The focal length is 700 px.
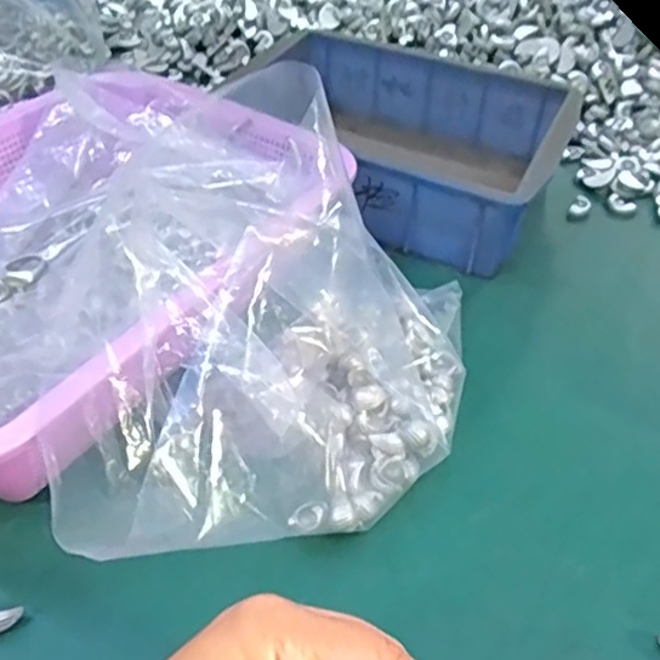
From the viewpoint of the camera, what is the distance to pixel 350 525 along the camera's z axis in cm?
32.5

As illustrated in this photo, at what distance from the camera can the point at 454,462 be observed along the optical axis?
36.5 centimetres

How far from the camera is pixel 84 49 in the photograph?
54.3 centimetres

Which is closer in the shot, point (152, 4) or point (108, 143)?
point (108, 143)

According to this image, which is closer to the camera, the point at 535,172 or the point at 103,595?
the point at 103,595

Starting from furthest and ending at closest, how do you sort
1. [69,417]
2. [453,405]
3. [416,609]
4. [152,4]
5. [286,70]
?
[152,4] > [286,70] > [453,405] > [416,609] > [69,417]

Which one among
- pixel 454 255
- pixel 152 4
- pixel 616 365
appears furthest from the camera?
pixel 152 4

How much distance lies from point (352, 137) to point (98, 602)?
415 millimetres

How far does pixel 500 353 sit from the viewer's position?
0.431 metres

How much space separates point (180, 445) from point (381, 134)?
0.459 meters

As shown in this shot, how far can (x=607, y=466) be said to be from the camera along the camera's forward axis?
0.379 metres

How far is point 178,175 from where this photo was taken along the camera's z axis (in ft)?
1.386

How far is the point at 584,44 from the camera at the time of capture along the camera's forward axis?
62.9cm

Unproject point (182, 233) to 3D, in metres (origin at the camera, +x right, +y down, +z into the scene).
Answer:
(-0.087, -0.057, 0.413)

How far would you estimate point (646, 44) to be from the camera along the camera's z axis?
0.639 meters

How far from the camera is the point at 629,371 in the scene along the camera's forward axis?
0.431 m

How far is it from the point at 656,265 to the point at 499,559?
0.275 meters

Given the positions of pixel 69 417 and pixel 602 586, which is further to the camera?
pixel 602 586

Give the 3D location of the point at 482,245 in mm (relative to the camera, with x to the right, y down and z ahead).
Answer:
(100, -55, 462)

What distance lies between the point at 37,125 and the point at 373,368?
27.4cm

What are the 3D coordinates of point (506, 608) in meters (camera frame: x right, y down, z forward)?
(0.079, 0.124, 0.314)

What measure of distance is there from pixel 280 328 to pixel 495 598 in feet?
0.535

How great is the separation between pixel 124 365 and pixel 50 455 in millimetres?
49
